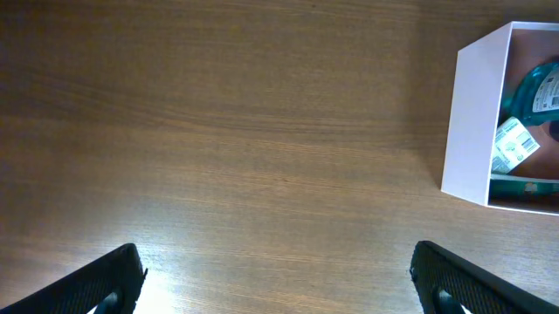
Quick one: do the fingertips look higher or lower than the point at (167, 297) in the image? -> higher
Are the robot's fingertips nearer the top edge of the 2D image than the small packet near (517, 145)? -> no
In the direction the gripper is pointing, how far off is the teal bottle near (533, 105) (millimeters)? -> approx. 257 millimeters
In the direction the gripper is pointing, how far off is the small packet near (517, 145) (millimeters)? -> approx. 249 millimeters
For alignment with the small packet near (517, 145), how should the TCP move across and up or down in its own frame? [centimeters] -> right by 29.3 centimeters / down by 6.7 centimeters
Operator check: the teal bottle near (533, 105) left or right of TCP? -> right
